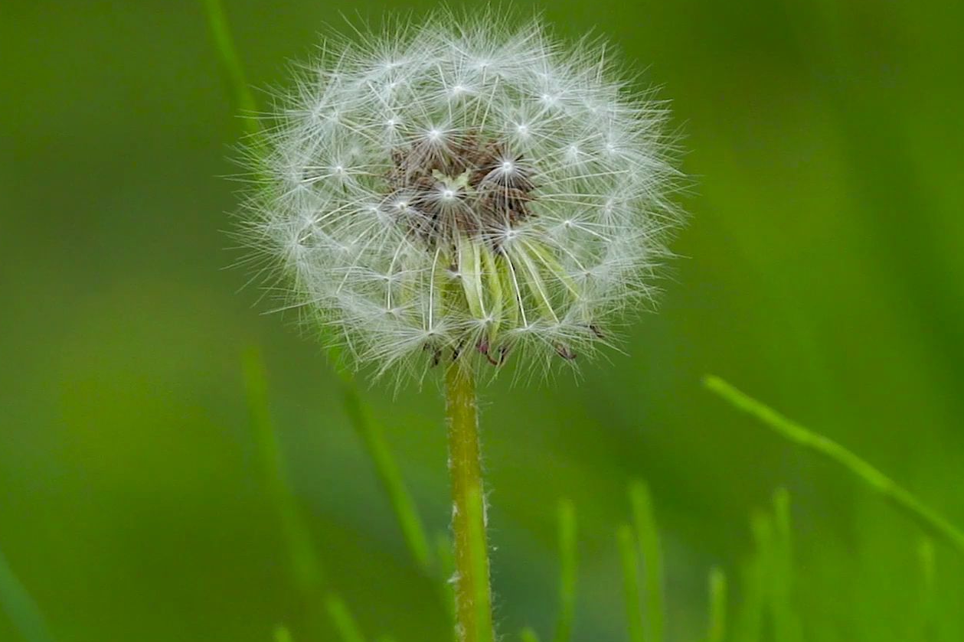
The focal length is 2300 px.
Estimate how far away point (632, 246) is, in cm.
27.4
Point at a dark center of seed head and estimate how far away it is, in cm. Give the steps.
Position in the image: (459, 188)
Edges: (387, 181), (533, 195)
Span in the image = √((533 − 387)² + (195 − 181)²) = 147 px
True span ≈ 1.6 cm
Distance = focal length × true span ÷ span in the image = 2300 × 1.6 ÷ 147 = 25.0 cm
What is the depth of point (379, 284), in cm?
26.2
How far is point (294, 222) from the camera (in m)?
0.271
